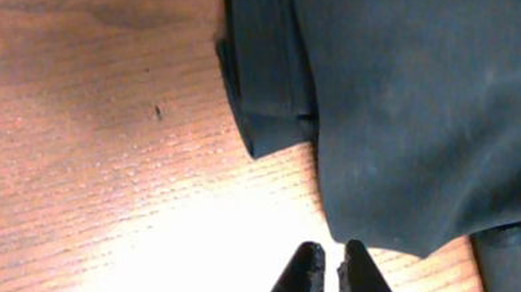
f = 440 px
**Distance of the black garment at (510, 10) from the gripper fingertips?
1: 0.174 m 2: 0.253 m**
1

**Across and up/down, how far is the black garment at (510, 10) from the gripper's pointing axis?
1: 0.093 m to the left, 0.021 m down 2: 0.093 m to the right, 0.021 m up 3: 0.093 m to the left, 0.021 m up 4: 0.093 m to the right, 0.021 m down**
2

